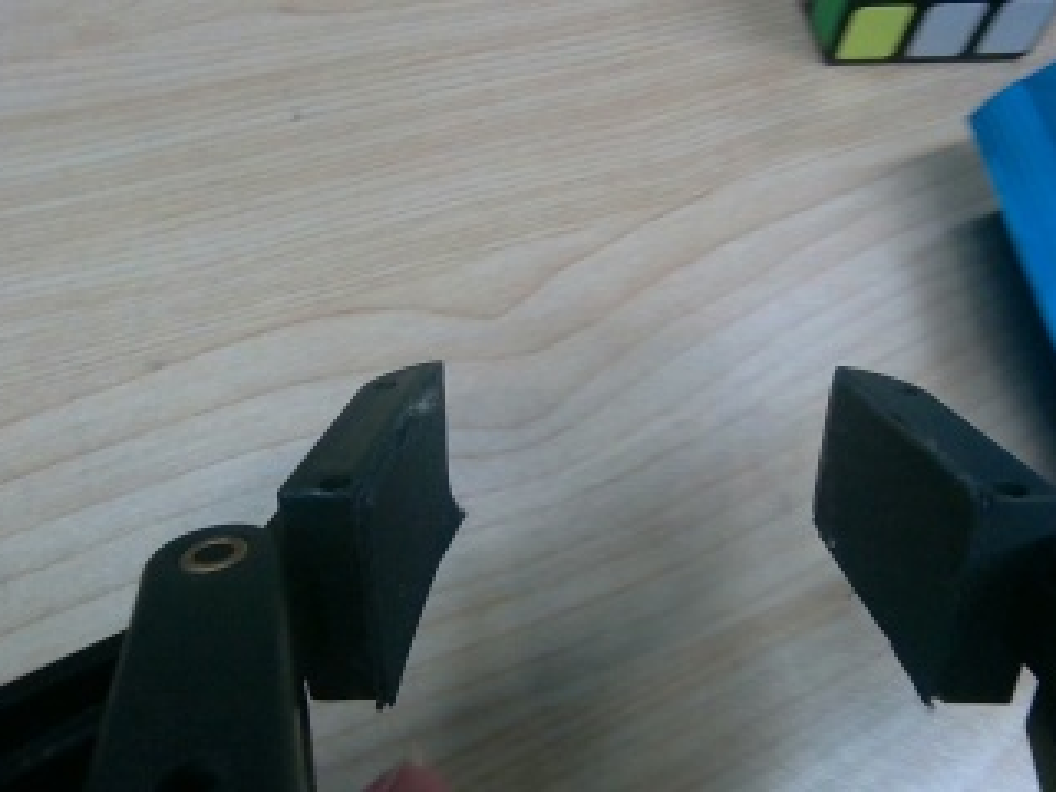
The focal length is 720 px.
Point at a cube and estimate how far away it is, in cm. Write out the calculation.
Position in the image: (869, 31)
Edge pixels: (816, 31), (1044, 31)
Apparent size = 1044 - 816 = 228 px
True size: about 5.8 cm
Distance = focal length * true size / apparent size = 720 * 5.8 / 228 = 18.3 cm
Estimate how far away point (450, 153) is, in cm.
16.6
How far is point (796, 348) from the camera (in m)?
0.145
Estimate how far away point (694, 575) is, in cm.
12.4
